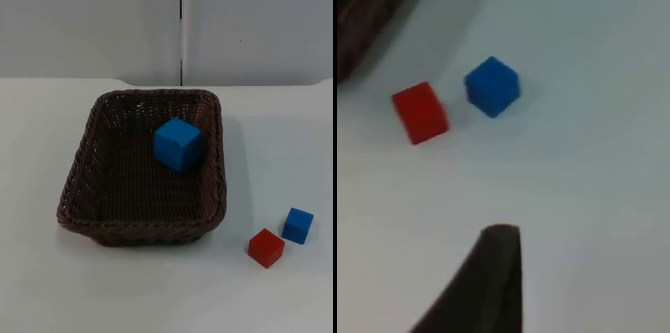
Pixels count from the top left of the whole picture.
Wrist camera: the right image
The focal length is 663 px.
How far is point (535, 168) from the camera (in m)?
0.46
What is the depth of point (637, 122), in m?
0.48
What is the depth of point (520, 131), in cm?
48.3
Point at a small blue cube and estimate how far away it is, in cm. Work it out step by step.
Position in the image: (490, 87)
Endpoints: (474, 105), (511, 68)
Size in pixels = √((511 - 474)² + (105 - 68)²) = 52 px
Actual size ≈ 4.0 cm
Distance from the camera = focal length · actual size / size in pixels = 663 · 4.0 / 52 = 51.0 cm
